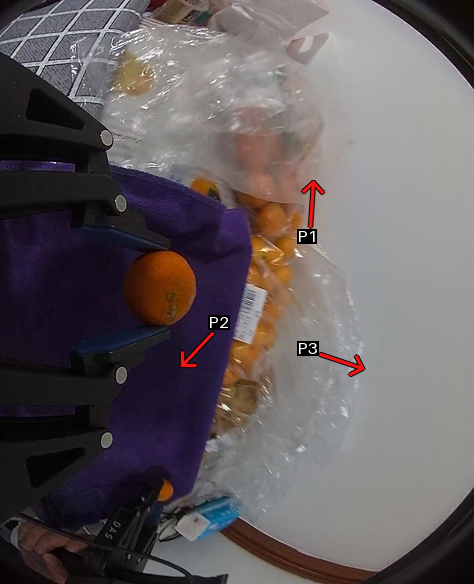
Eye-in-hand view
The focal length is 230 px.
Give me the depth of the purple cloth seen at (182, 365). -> 0.208m.
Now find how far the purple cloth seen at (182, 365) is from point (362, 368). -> 0.224m.
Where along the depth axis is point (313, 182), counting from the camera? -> 0.276m.
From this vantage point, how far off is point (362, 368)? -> 0.234m.
